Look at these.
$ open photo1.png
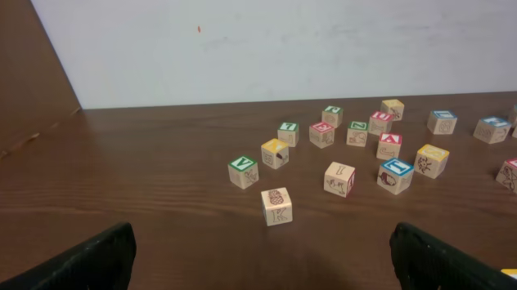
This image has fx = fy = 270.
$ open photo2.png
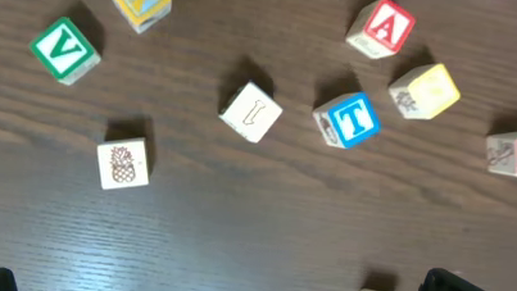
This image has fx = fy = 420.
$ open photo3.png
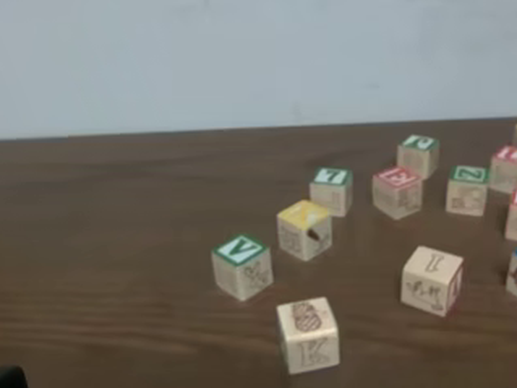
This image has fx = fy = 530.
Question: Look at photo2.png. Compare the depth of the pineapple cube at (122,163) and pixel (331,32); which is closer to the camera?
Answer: the pineapple cube at (122,163)

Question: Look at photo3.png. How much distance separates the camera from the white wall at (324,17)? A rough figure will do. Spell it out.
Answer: five hundred sixty-two millimetres

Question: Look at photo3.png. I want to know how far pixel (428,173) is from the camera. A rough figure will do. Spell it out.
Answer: four hundred eighty-four millimetres

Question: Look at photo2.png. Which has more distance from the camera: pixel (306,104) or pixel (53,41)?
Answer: pixel (306,104)

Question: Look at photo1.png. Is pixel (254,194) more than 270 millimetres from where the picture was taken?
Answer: yes

